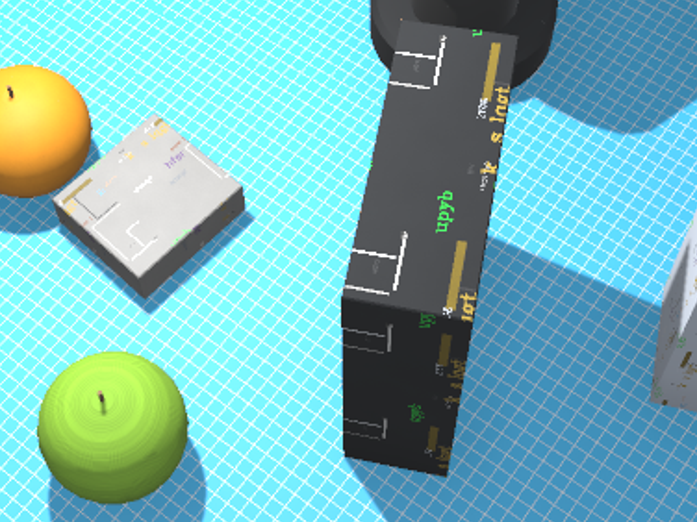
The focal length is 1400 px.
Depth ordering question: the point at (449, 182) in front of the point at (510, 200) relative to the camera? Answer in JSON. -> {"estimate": true}
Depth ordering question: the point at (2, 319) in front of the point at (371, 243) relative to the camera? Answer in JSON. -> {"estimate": false}
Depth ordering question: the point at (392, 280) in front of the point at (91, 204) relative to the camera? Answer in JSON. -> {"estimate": true}
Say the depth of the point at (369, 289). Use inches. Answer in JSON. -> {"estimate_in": 23.8}
